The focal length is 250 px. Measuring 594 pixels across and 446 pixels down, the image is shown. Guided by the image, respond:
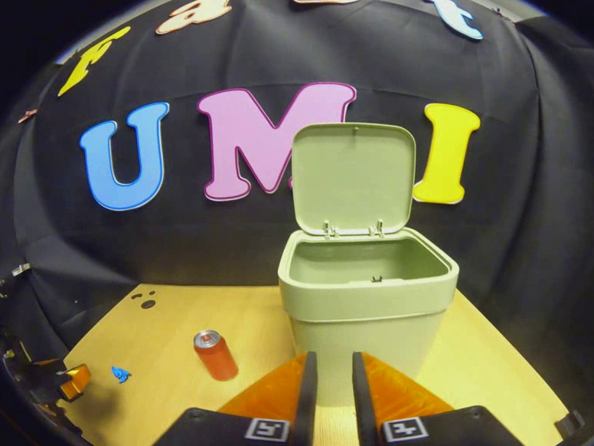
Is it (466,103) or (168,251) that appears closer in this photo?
(466,103)

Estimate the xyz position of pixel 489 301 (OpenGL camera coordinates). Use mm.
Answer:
(690, -304, -648)

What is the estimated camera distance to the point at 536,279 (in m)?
0.473

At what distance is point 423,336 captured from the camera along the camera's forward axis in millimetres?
221

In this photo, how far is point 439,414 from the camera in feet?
0.167

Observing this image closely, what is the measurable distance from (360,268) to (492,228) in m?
0.510

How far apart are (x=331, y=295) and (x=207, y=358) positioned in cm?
29.1

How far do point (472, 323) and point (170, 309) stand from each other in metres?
0.836

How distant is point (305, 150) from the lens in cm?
35.3

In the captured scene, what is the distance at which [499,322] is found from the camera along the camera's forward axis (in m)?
0.588

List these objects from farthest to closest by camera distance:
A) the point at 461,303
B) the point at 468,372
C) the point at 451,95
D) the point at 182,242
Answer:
1. the point at 182,242
2. the point at 461,303
3. the point at 451,95
4. the point at 468,372

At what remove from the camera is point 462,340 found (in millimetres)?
384

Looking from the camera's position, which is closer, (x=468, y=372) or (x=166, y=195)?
(x=468, y=372)

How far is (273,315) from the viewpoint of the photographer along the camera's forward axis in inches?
23.21

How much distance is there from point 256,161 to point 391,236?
34.6 cm

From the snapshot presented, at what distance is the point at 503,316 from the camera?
0.577m

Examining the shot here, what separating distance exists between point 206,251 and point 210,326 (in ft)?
0.778

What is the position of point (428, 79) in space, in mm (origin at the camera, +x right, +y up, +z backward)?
(282, 398, -424)

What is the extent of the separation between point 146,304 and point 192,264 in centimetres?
23.8

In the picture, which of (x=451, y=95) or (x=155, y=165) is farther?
(x=155, y=165)

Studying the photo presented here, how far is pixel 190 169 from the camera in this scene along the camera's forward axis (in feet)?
1.811

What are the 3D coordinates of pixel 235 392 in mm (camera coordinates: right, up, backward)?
(-126, -336, -335)

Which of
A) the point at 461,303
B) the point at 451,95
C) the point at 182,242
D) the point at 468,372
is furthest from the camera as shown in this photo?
the point at 182,242
